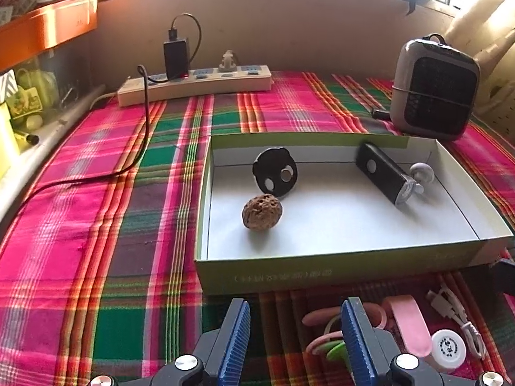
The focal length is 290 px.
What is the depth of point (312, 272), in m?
0.177
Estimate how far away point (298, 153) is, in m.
0.281
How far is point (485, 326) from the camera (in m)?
0.179
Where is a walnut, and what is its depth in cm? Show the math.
Location: (262, 212)
Edge pixels: (243, 222), (281, 203)
Span in the image = sqrt((281 - 243)^2 + (222 - 203)^2) = 42 px
Real span: about 3.1 cm
Distance = focal length * real span / span in the image = 290 * 3.1 / 42 = 21.4 cm
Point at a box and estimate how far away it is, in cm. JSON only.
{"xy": [342, 272], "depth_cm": 18.2}
